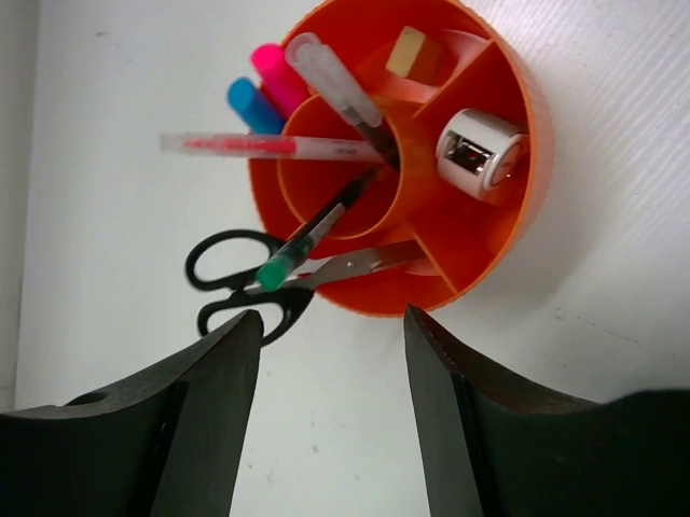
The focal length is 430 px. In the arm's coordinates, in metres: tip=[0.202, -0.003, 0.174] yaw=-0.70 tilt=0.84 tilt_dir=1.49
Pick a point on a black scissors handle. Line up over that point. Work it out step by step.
Black scissors handle: pixel (293, 301)
Going straight down, the gripper lands at: (470, 245)
Gap right in the picture ≈ -0.059 m
Gap up in the picture ≈ -0.017 m
Picture right, in the arm's axes = (cos(yaw), sin(yaw)) = (cos(-0.70), sin(-0.70)) = (0.765, -0.644)
Picture up, in the arm's axes = (-sin(yaw), cos(yaw)) = (0.644, 0.765)
Move = gap right × picture right + gap up × picture up = -0.059 × (0.765, -0.644) + (-0.017) × (0.644, 0.765) = (-0.056, 0.025) m
New position = tip + move = (0.202, -0.003) + (-0.056, 0.025) = (0.146, 0.022) m
Distance to move = √((-0.056)² + 0.025²) = 0.061 m
Lined up to begin with (within 0.02 m)? 0.061 ≥ 0.02, so no
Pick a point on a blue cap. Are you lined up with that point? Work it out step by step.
Blue cap: pixel (248, 101)
Going straight down, the gripper lands at: (470, 245)
Gap right in the picture ≈ -0.068 m
Gap up in the picture ≈ 0.081 m
Picture right, in the arm's axes = (cos(yaw), sin(yaw)) = (cos(-0.70), sin(-0.70)) = (0.765, -0.644)
Picture up, in the arm's axes = (-sin(yaw), cos(yaw)) = (0.644, 0.765)
Move = gap right × picture right + gap up × picture up = -0.068 × (0.765, -0.644) + 0.081 × (0.644, 0.765) = (0.000, 0.106) m
New position = tip + move = (0.202, -0.003) + (0.000, 0.106) = (0.202, 0.103) m
Distance to move = √(0.000² + 0.106²) = 0.106 m
Lined up (within 0.02 m)? 0.106 ≥ 0.02, so no
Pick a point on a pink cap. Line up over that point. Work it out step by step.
Pink cap: pixel (286, 86)
Going straight down, the gripper lands at: (470, 245)
Gap right in the picture ≈ -0.053 m
Gap up in the picture ≈ 0.088 m
Picture right, in the arm's axes = (cos(yaw), sin(yaw)) = (cos(-0.70), sin(-0.70)) = (0.765, -0.644)
Picture up, in the arm's axes = (-sin(yaw), cos(yaw)) = (0.644, 0.765)
Move = gap right × picture right + gap up × picture up = -0.053 × (0.765, -0.644) + 0.088 × (0.644, 0.765) = (0.016, 0.101) m
New position = tip + move = (0.202, -0.003) + (0.016, 0.101) = (0.218, 0.098) m
Distance to move = √(0.016² + 0.101²) = 0.102 m
Lined up to begin with (within 0.02 m)? 0.102 ≥ 0.02, so no
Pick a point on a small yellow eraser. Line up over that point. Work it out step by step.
Small yellow eraser: pixel (415, 56)
Going straight down, the gripper lands at: (470, 245)
Gap right in the picture ≈ -0.008 m
Gap up in the picture ≈ 0.101 m
Picture right, in the arm's axes = (cos(yaw), sin(yaw)) = (cos(-0.70), sin(-0.70)) = (0.765, -0.644)
Picture up, in the arm's axes = (-sin(yaw), cos(yaw)) = (0.644, 0.765)
Move = gap right × picture right + gap up × picture up = -0.008 × (0.765, -0.644) + 0.101 × (0.644, 0.765) = (0.059, 0.082) m
New position = tip + move = (0.202, -0.003) + (0.059, 0.082) = (0.261, 0.079) m
Distance to move = √(0.059² + 0.082²) = 0.101 m
Lined up to begin with (within 0.02 m)? 0.101 ≥ 0.02, so no
